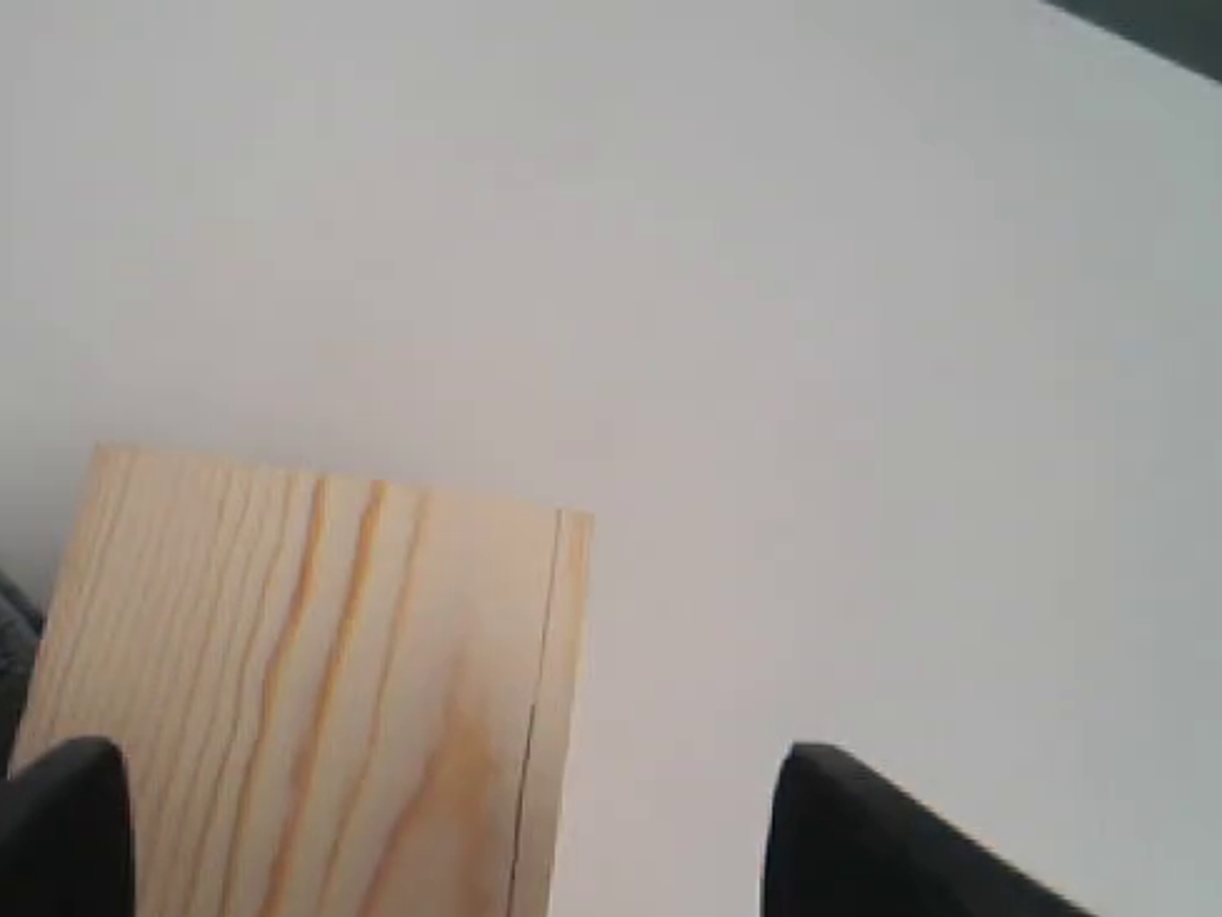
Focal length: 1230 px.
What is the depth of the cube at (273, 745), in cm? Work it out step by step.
True span ≈ 7.3 cm
Edges: (26, 711), (561, 786)
Span in pixels = √((561 - 26)² + (786 - 711)²) = 540 px
Depth = focal length × true span / span in pixels = 1230 × 7.3 / 540 = 16.6 cm
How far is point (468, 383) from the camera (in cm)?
27.4
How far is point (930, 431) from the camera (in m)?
0.262
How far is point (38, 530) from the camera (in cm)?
27.4
